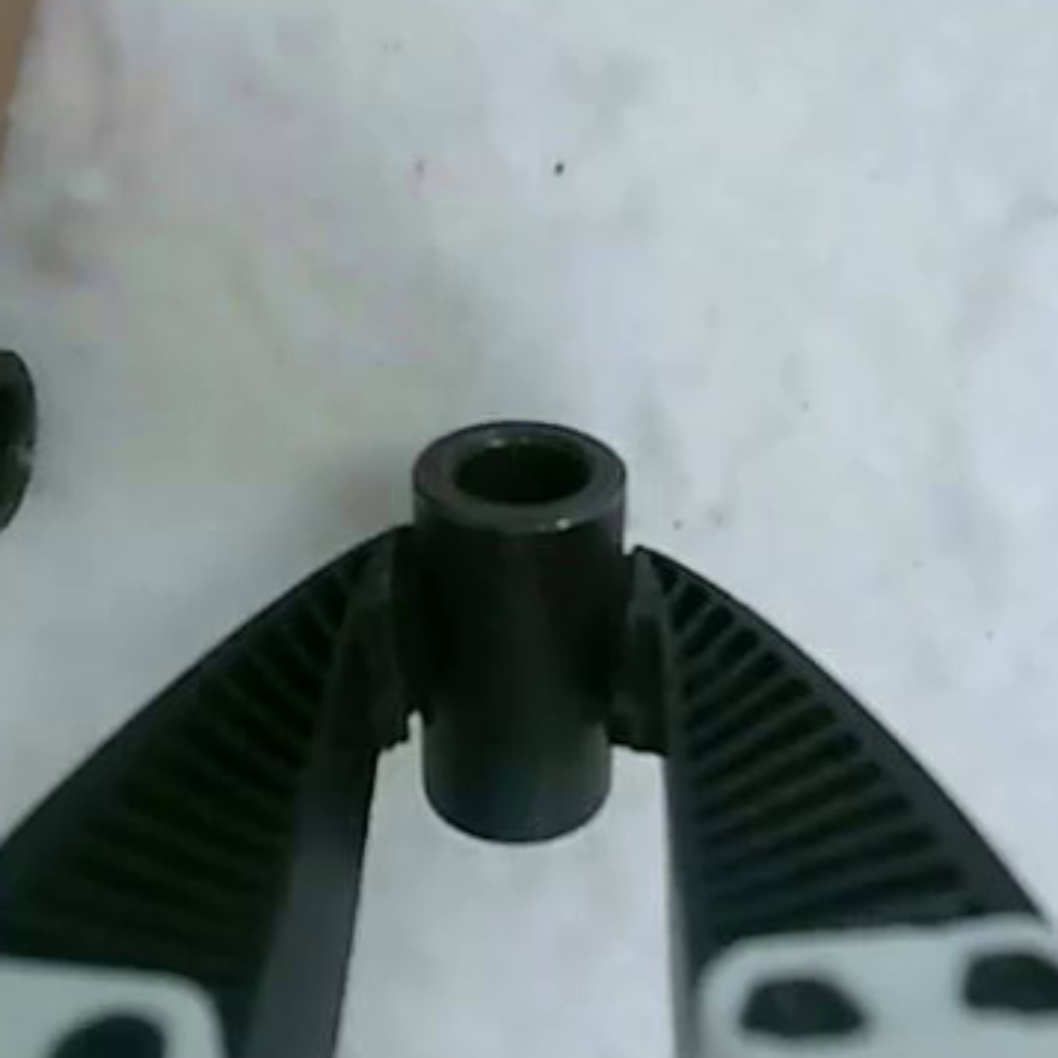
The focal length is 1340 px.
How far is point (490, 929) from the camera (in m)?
0.15
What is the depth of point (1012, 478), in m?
0.14
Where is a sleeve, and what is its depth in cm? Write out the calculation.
Position in the image: (520, 700)
Edges: (518, 421), (534, 842)
Apparent span = √((534 - 518)² + (842 - 421)²) = 421 px
Physical span ≈ 3.9 cm
Distance = focal length × physical span / apparent span = 1340 × 3.9 / 421 = 12.4 cm
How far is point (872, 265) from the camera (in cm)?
13.6
